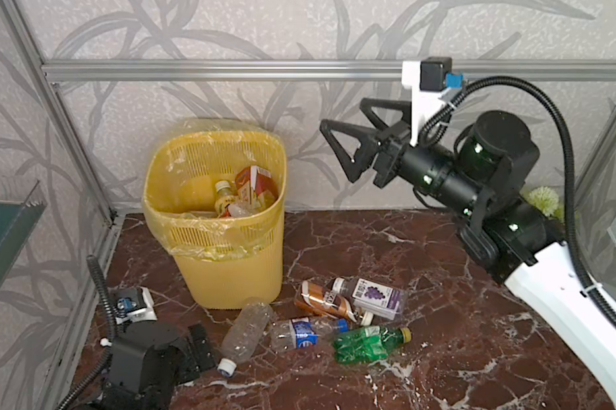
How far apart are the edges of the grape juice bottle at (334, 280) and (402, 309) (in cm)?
15.3
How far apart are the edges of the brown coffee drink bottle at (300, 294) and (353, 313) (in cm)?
11.5
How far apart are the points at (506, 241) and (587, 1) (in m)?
0.657
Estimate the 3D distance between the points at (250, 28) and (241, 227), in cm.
39.1
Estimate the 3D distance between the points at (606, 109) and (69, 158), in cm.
119.0
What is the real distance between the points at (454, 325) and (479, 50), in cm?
55.6
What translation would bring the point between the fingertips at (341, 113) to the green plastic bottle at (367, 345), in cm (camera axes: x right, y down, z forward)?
6.7, 35.6, 35.9
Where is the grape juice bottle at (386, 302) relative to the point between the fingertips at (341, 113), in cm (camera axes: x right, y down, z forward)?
11.3, 27.7, 40.9
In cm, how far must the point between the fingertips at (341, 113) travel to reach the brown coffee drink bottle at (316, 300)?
47.9
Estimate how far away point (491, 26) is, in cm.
91.6
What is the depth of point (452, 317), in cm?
103.7
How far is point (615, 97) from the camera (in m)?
1.033
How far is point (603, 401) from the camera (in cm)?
91.6
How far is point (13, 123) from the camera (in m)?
0.908
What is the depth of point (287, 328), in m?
0.986
